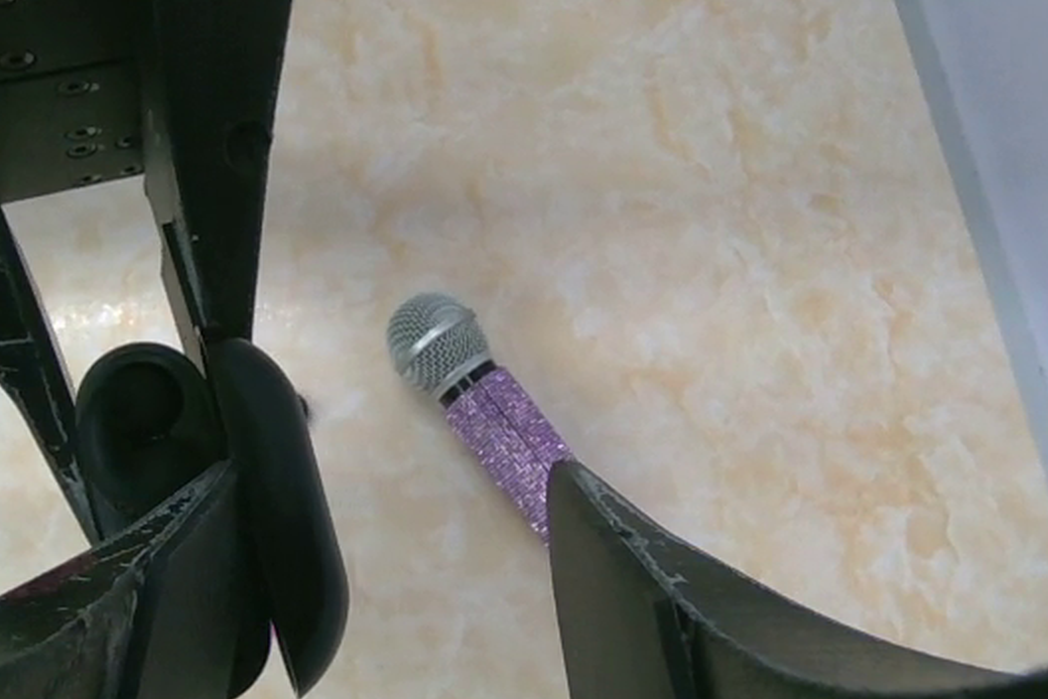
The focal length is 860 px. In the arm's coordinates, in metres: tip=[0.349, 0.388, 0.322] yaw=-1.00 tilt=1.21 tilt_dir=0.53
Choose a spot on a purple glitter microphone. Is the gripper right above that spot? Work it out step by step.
Purple glitter microphone: at (437, 344)
Going straight down, the gripper lands at: (338, 602)
Error right in the image: about 0.042 m
Error up in the image: about 0.121 m
Image right, in the arm's axes = (cos(yaw), sin(yaw)) = (cos(-1.00), sin(-1.00)) = (0.540, -0.841)
Image up, in the arm's axes = (-sin(yaw), cos(yaw)) = (0.841, 0.540)
Move = error right * image right + error up * image up = 0.042 * (0.540, -0.841) + 0.121 * (0.841, 0.540) = (0.124, 0.030) m
Target = tip + move = (0.349, 0.388) + (0.124, 0.030) = (0.473, 0.418) m
Length of the move = sqrt(0.124^2 + 0.030^2) = 0.128 m
Lined up (within 0.02 m)? 0.128 >= 0.02, so no
